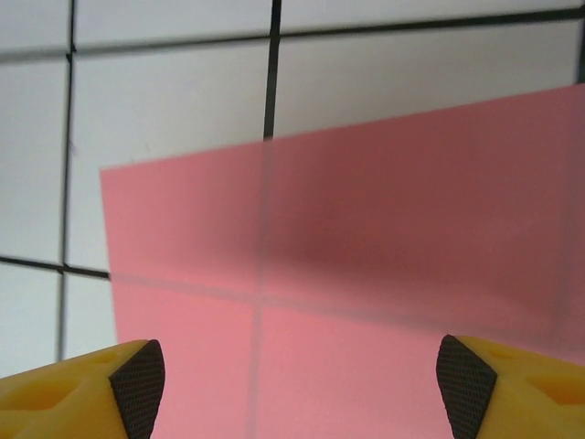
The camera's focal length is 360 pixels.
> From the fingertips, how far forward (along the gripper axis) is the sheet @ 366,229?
4.5 cm.
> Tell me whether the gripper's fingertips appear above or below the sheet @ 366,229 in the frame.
Below.
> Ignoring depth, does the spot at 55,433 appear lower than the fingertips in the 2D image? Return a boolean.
True.
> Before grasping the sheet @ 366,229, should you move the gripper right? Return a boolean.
true
